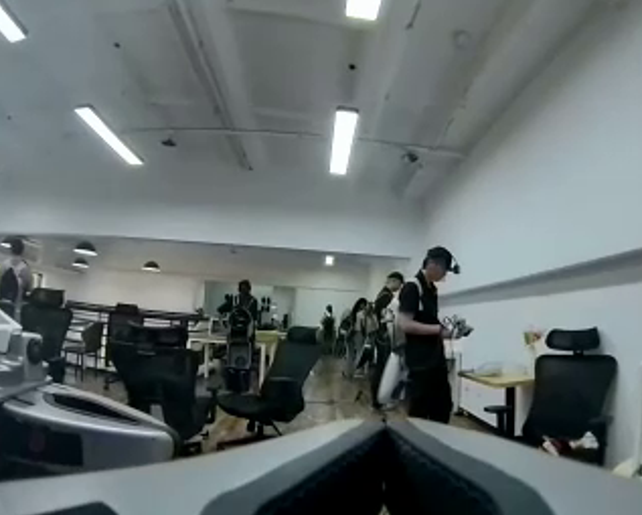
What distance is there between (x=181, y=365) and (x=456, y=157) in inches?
130.62

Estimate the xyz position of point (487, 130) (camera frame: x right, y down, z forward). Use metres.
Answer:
(1.653, -1.334, 2.701)

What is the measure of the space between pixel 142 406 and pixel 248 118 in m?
3.21

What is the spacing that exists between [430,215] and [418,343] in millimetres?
2745

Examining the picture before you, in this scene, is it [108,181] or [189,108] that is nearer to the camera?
[189,108]

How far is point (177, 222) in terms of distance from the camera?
180.86 inches

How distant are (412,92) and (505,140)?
3.395ft

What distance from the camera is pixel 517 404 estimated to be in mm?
1970

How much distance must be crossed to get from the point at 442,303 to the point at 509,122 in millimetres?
2437

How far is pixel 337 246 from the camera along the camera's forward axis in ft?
14.83

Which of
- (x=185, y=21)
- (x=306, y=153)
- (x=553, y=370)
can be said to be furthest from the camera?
(x=306, y=153)

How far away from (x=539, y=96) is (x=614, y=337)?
1.87m

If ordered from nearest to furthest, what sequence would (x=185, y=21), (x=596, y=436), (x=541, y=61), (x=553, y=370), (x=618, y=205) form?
(x=596, y=436), (x=618, y=205), (x=553, y=370), (x=541, y=61), (x=185, y=21)

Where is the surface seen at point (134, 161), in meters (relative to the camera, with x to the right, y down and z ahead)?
(-2.263, -1.142, 3.462)

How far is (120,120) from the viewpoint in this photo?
3757mm

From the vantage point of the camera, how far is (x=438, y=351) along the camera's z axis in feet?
6.51

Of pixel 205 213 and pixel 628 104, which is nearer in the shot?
pixel 628 104

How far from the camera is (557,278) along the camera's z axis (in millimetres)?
1760

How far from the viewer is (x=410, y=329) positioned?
6.465 feet

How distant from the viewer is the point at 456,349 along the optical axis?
129.93 inches

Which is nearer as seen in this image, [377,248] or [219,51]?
[219,51]

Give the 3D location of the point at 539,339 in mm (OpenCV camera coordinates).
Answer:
(1441, 554, 1659)

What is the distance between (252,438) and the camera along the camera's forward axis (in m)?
2.19
